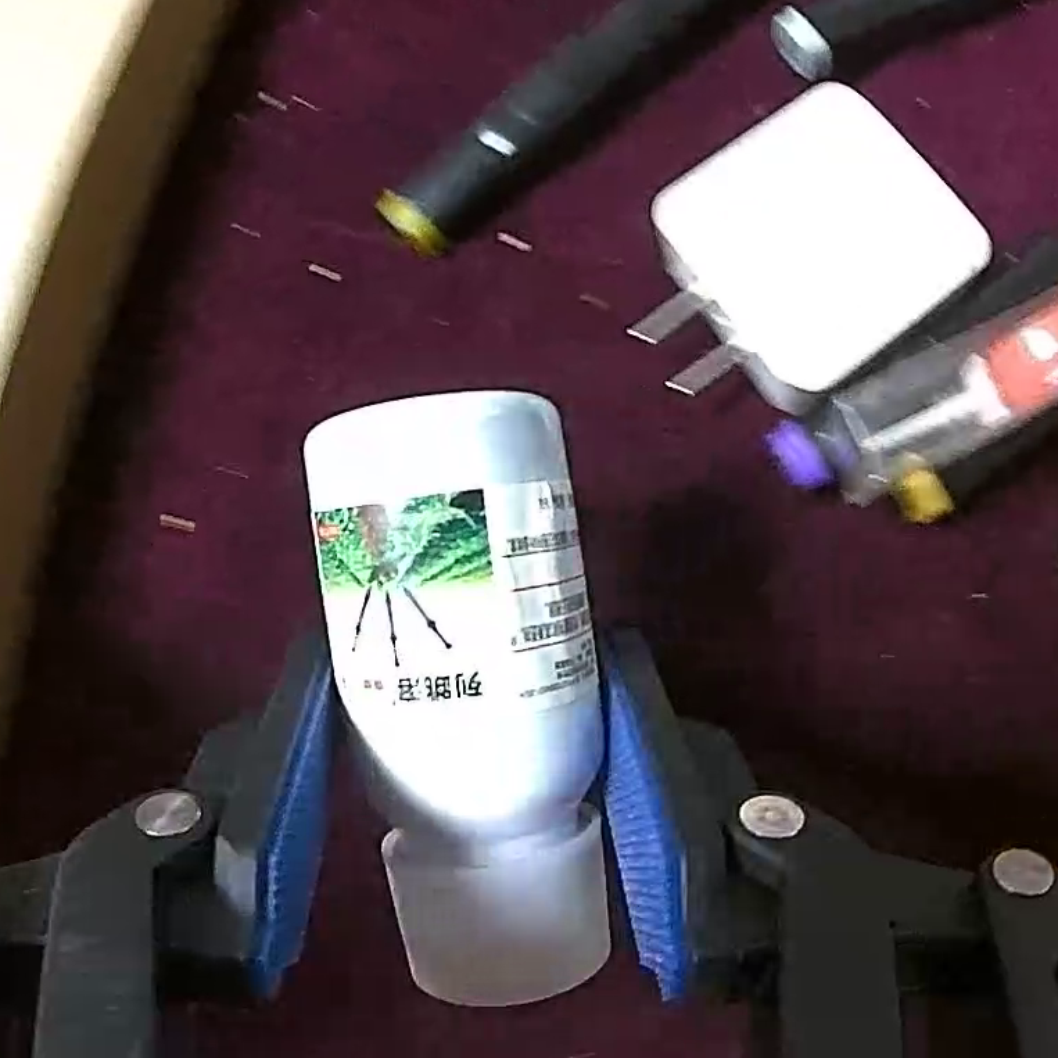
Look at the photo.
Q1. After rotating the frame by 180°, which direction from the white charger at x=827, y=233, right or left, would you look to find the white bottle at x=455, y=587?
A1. right

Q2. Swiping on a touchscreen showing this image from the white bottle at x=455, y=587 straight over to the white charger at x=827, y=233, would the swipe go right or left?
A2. right

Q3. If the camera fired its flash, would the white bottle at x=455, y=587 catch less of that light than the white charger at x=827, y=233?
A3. no

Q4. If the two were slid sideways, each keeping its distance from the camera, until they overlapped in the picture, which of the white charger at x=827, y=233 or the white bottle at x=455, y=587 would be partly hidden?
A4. the white charger

